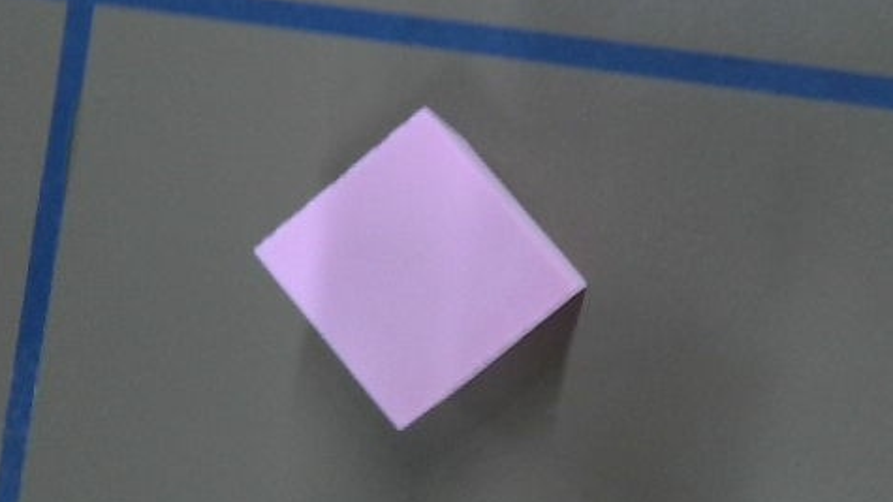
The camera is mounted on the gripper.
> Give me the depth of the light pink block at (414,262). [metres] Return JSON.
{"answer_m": 0.234}
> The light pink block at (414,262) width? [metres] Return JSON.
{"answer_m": 0.064}
